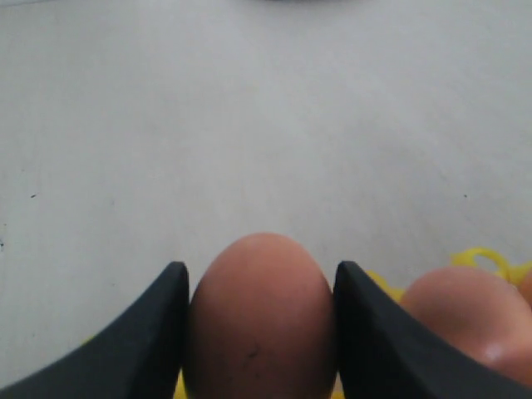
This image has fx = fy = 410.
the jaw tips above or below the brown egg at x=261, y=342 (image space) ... above
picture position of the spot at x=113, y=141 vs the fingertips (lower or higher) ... higher
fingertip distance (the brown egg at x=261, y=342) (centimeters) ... 3.1
